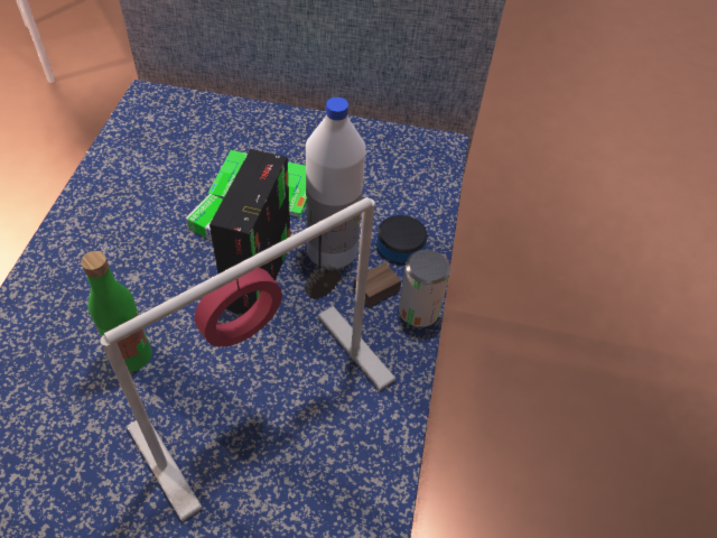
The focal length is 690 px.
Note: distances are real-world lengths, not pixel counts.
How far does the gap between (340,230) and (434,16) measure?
454 mm

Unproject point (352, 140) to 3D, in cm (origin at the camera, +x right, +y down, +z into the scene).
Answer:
(-0.9, -18.1, 97.4)

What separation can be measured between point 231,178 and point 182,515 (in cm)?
61.1

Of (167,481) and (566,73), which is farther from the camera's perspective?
(566,73)

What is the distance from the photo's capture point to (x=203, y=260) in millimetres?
1159

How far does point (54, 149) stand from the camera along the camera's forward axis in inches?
89.09

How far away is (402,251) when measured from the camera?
1151 mm

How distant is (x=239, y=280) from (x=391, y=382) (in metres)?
0.36

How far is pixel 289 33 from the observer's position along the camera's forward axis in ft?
4.35

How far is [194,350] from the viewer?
1052 mm

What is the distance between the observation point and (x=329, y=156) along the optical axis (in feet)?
3.19

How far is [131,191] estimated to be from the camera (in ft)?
4.09

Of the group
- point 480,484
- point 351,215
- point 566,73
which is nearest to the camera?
point 351,215

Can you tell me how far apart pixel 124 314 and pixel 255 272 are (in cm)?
24.5

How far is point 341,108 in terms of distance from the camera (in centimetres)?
94.0

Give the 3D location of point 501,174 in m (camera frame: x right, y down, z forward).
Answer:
(0.474, -0.314, 2.299)

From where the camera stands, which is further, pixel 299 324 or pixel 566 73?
pixel 566 73

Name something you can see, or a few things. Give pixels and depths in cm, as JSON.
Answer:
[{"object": "bottle", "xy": [114, 309], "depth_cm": 90.9}, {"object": "can", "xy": [424, 287], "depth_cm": 101.2}, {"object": "box", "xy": [252, 218], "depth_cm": 95.0}]
